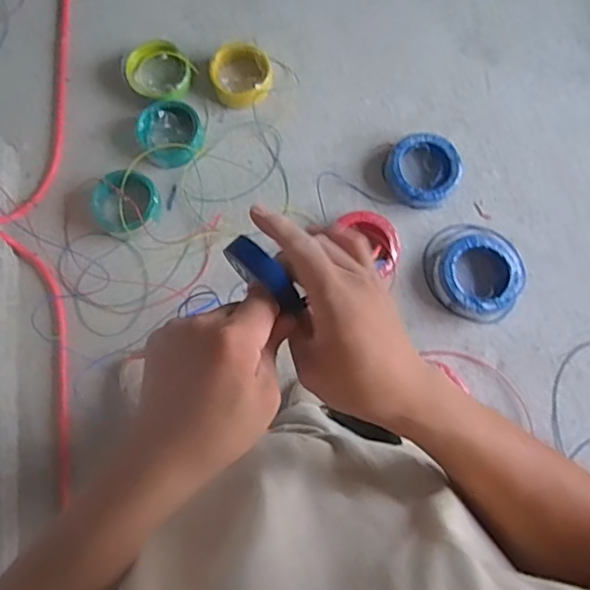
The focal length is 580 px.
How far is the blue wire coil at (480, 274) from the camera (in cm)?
154.3
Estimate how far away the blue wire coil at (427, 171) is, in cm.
158.4
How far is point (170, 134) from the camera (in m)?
1.559
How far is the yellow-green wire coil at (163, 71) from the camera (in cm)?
165.7
